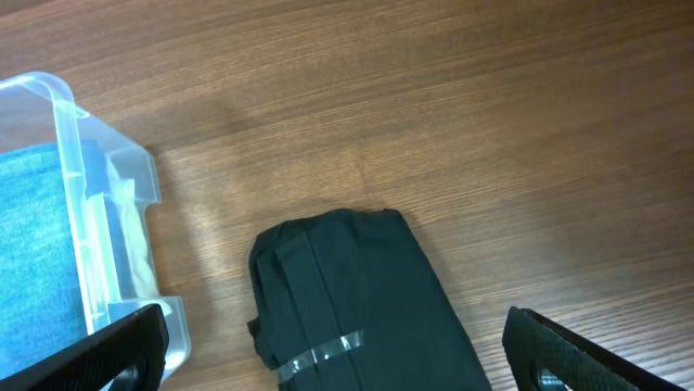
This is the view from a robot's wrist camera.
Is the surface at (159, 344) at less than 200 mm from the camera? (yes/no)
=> Yes.
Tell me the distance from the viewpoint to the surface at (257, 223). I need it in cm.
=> 37.1 cm.
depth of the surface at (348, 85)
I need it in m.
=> 0.388 m.
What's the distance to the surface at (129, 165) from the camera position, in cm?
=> 34.8 cm.
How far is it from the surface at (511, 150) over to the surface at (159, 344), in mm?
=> 365 mm.
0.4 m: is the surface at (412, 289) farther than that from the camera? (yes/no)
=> No.
